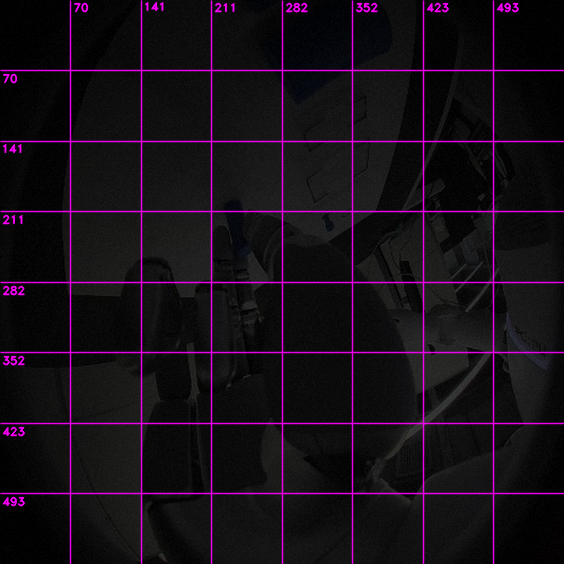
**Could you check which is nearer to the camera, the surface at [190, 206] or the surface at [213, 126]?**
the surface at [213, 126]

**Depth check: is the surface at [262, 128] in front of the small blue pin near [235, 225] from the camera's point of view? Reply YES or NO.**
YES

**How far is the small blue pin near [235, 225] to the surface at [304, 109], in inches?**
3.7 inches

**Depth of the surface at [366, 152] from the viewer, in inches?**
5.0 inches

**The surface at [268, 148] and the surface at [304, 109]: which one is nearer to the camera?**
the surface at [304, 109]

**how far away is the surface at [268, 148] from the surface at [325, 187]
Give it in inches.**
3.1 inches

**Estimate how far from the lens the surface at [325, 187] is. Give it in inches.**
6.3 inches

